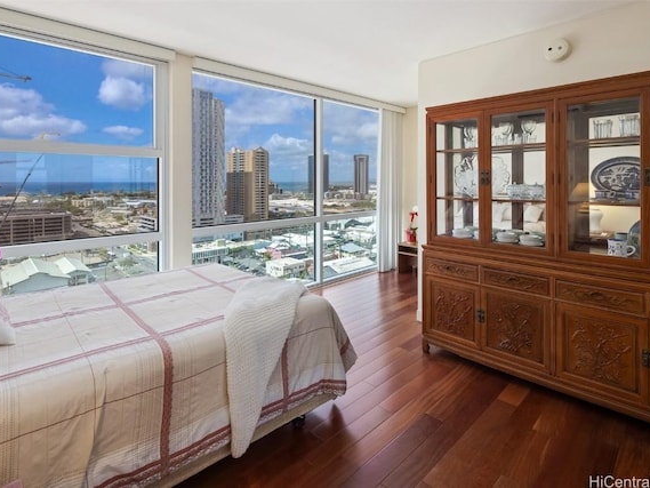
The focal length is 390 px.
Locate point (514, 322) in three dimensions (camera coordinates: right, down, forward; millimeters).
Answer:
(1240, 516, 2602)

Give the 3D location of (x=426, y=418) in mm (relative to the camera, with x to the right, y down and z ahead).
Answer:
(577, 993, 2250)

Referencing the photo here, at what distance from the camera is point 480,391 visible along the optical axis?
2555mm

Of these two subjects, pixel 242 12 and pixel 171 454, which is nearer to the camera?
pixel 171 454

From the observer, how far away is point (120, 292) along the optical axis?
2.30 m

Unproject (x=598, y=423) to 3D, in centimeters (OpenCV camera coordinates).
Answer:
(151, 99, 222)

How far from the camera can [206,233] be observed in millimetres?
3822

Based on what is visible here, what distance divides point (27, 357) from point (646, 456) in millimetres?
2784

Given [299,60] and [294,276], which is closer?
[299,60]

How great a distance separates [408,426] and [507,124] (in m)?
2.05

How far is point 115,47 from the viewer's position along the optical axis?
2937 mm

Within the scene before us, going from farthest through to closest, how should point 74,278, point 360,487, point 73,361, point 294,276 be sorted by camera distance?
1. point 294,276
2. point 74,278
3. point 360,487
4. point 73,361

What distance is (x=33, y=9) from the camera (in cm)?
250

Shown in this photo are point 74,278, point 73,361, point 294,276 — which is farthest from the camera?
point 294,276

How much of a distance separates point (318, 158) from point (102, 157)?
8.28 feet

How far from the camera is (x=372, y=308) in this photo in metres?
4.25

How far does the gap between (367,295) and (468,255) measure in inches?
79.9

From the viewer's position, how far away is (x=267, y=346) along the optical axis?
181cm

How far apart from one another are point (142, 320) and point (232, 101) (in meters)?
2.81

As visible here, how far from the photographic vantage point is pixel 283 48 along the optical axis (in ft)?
10.6

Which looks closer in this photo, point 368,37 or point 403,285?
point 368,37

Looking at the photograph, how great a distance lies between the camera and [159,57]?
316cm

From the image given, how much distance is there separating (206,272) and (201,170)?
54.6 inches
